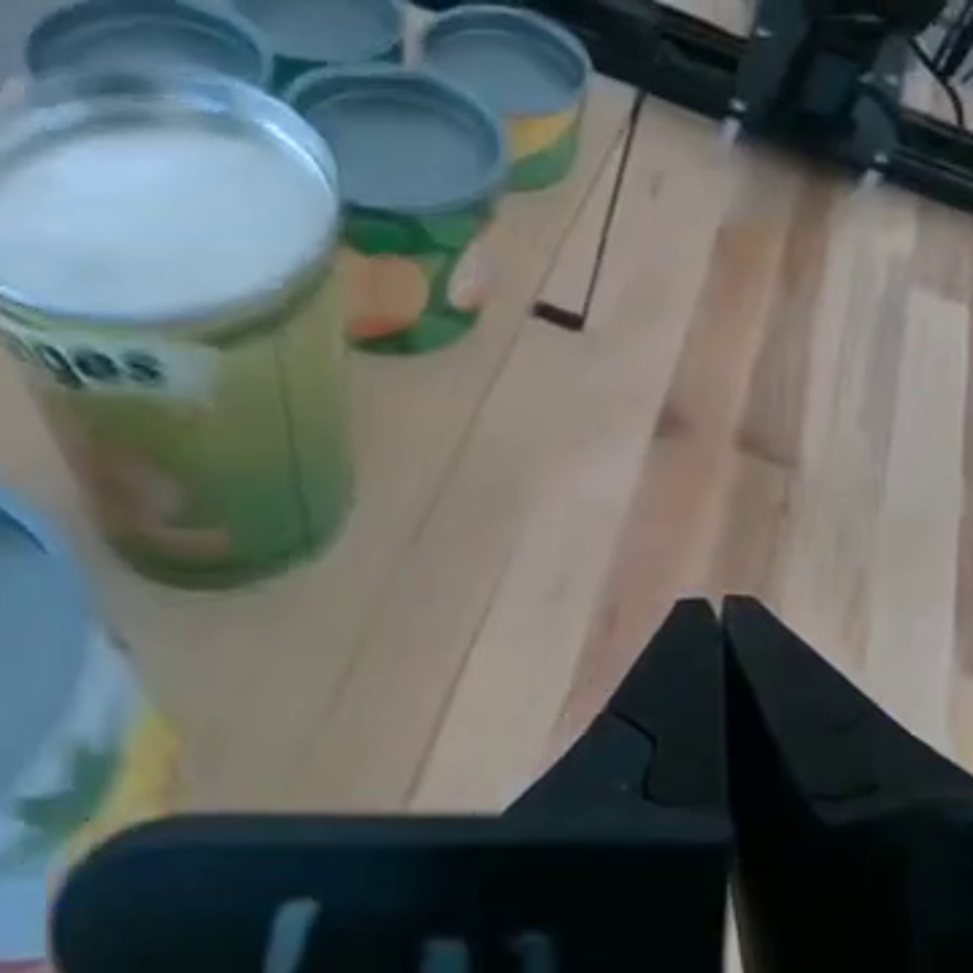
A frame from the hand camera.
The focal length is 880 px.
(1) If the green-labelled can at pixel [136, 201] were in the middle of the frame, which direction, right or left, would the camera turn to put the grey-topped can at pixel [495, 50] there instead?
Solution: right
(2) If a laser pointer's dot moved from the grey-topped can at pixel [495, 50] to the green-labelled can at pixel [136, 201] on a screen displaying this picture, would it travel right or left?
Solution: left
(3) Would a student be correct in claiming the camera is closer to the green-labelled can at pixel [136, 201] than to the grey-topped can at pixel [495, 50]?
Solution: yes
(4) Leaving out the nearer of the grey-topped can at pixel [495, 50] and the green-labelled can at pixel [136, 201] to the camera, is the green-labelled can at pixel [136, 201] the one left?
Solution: no
